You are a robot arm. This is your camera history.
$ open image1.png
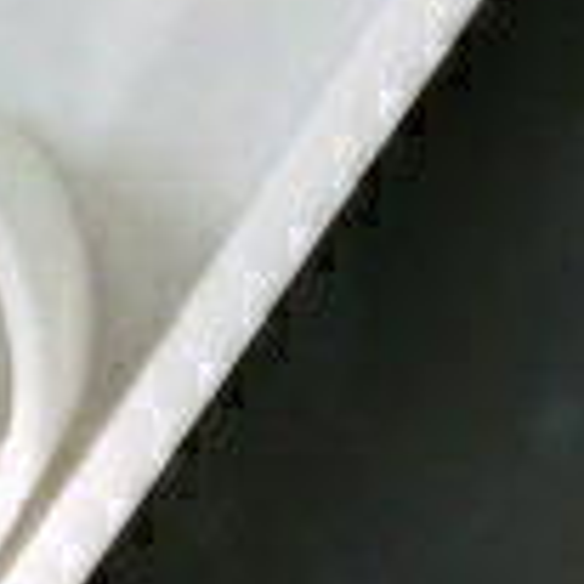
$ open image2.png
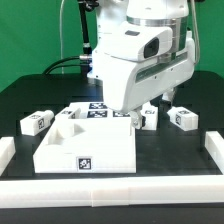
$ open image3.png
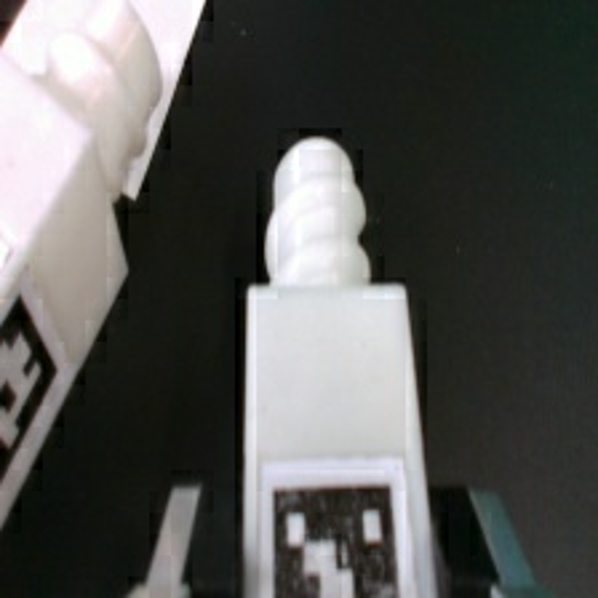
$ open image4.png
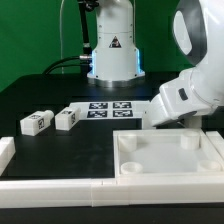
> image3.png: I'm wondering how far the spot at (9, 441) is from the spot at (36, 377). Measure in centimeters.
Just about 0.8 cm.
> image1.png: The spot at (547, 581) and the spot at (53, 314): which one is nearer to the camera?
The closer one is the spot at (53, 314).
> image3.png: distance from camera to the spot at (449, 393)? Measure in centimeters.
Roughly 11.2 cm from the viewpoint.
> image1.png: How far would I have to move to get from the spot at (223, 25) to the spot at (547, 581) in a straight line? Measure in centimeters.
7.4 cm
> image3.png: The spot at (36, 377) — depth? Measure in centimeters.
Estimated at 8.6 cm.
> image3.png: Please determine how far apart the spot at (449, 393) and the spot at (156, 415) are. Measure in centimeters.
About 7.5 cm.
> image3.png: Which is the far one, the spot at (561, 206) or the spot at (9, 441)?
The spot at (561, 206) is farther.
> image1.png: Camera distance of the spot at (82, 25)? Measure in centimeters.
Somewhere near 14.0 cm.
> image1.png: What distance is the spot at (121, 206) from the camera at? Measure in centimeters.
The spot at (121, 206) sits about 14.2 cm away.
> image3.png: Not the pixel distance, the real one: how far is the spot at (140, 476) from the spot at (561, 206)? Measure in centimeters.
I get 13.3 cm.
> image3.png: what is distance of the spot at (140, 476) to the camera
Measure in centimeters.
That's 9.6 cm.
